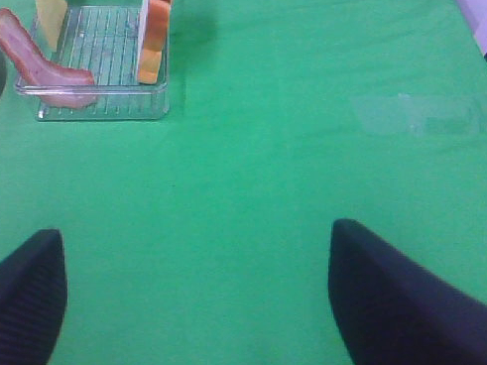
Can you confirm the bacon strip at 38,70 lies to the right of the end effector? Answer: no
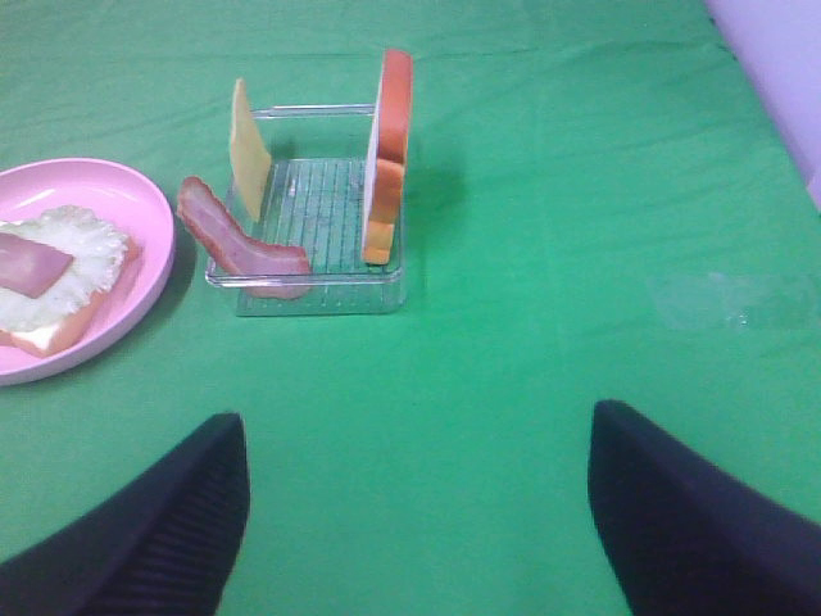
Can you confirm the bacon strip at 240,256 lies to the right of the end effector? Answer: no
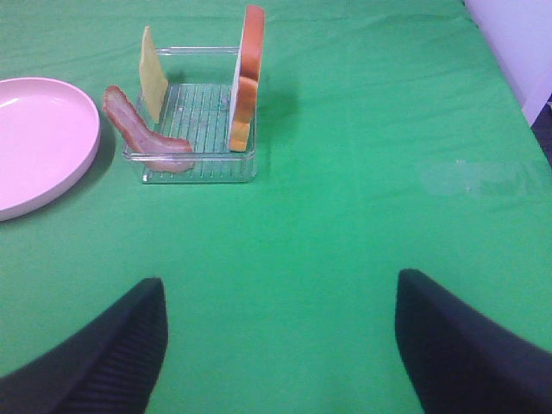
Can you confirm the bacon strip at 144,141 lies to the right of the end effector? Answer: no
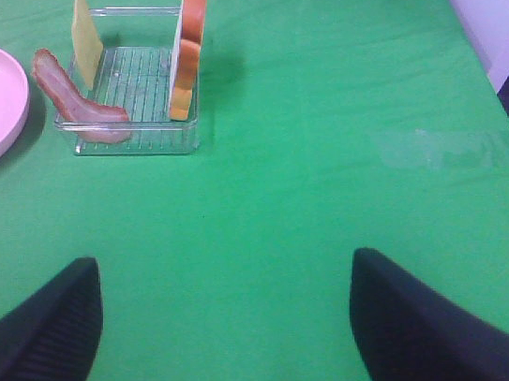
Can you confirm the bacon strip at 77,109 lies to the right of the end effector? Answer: no
